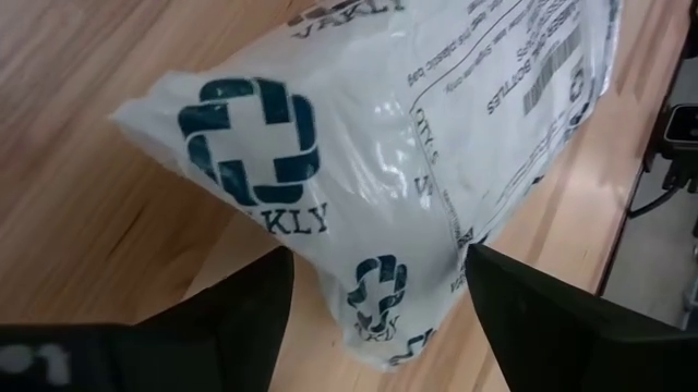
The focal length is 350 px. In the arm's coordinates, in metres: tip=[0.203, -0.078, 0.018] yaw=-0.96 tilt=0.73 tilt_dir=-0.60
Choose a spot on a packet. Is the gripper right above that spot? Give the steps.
Packet: at (380, 326)
Spot straight below the gripper: (383, 260)
Gap right in the image ≈ -0.015 m
Gap up in the image ≈ -0.011 m
Image right, in the arm's axes = (cos(yaw), sin(yaw)) = (cos(-0.96), sin(-0.96)) = (0.574, -0.819)
Image up, in the arm's axes = (-sin(yaw), cos(yaw)) = (0.819, 0.574)
Move = gap right × image right + gap up × image up = -0.015 × (0.574, -0.819) + (-0.011) × (0.819, 0.574) = (-0.018, 0.006) m
New position = tip + move = (0.203, -0.078) + (-0.018, 0.006) = (0.185, -0.072) m
Length of the move = √((-0.018)² + 0.006²) = 0.019 m
Lined up (within 0.02 m)? 0.019 < 0.02, so yes
